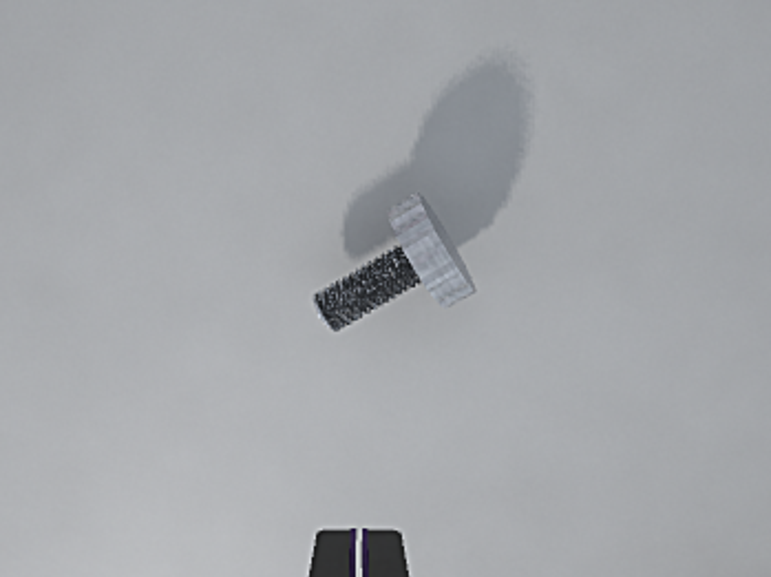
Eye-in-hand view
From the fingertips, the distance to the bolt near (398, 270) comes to three inches.
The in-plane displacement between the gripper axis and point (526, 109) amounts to two inches to the right and two inches up.
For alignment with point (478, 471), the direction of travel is right.
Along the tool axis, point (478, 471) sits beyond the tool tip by four inches.
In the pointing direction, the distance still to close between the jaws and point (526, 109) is four inches.
